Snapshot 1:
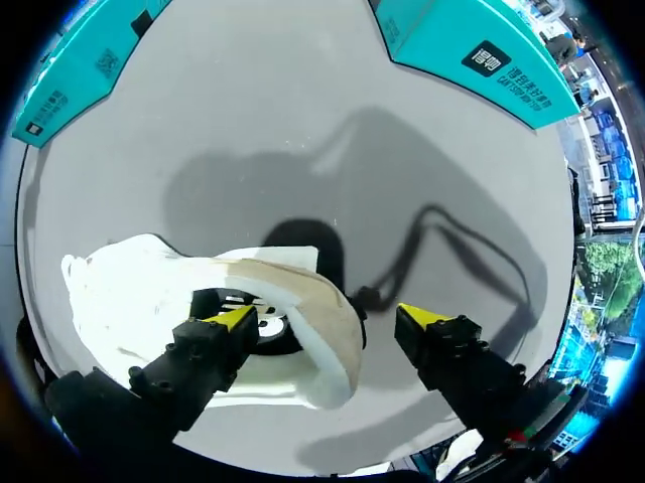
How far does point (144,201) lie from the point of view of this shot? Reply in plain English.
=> The photo places point (144,201) at a depth of 15.3 cm.
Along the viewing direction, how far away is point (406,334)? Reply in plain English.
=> Seen from the camera, point (406,334) lies at a depth of 9.1 cm.
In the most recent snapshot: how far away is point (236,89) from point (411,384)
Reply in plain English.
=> Point (236,89) lies at a distance from point (411,384) of about 37.8 cm.
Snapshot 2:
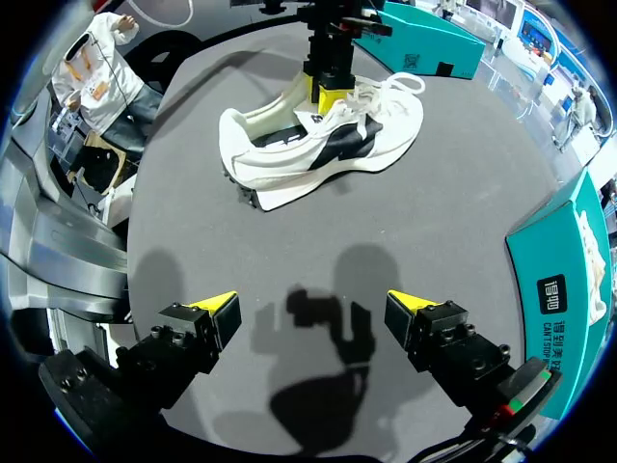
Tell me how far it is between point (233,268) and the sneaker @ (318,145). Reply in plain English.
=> Taking depth into account, point (233,268) and the sneaker @ (318,145) are 17.4 cm apart.
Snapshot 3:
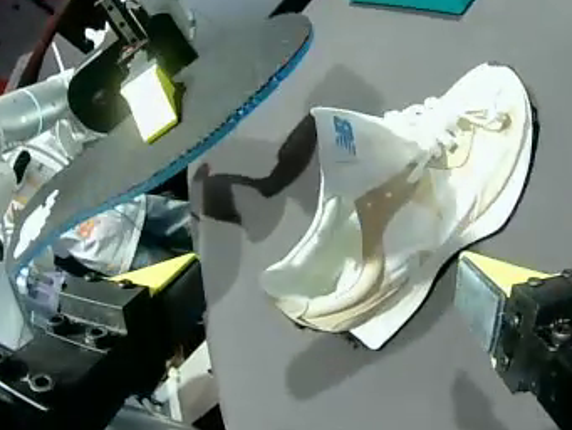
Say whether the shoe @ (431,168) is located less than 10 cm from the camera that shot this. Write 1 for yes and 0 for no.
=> 0
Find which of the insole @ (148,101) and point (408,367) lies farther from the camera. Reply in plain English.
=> Between the insole @ (148,101) and point (408,367), the one lying at greater depth is point (408,367).
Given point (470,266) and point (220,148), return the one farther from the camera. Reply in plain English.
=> Between point (470,266) and point (220,148), the greater distance from the camera belongs to point (220,148).
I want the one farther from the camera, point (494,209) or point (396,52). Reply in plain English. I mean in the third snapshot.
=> Measured from the camera, the farther of point (494,209) and point (396,52) is point (396,52).
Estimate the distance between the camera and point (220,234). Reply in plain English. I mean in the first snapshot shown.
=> In camera coordinates, point (220,234) has a depth of 16.6 cm.
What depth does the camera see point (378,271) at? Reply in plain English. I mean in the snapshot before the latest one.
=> The scene depth at point (378,271) is 21.9 cm.
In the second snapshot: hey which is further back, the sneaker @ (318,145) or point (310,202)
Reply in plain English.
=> Ranking the sneaker @ (318,145) and point (310,202) by depth, the farther comes out as point (310,202).
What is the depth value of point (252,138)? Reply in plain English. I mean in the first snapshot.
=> Judging by eye, point (252,138) is 17.0 cm from the camera.
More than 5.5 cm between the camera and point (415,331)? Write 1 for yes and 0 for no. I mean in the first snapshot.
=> 1
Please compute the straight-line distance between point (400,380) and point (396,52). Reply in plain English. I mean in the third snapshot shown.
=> Point (396,52) lies at a distance from point (400,380) of about 43.3 cm.
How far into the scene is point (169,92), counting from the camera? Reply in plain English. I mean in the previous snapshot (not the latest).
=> The camera sees point (169,92) at a depth of 44.0 cm.
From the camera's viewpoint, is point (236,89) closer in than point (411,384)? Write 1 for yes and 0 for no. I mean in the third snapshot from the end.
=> 1
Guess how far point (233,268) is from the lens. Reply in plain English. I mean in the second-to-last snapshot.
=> The camera is separated from point (233,268) by 23.5 cm.
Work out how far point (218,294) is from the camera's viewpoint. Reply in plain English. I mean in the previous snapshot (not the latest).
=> Looking through the camera, point (218,294) is about 22.4 cm away.
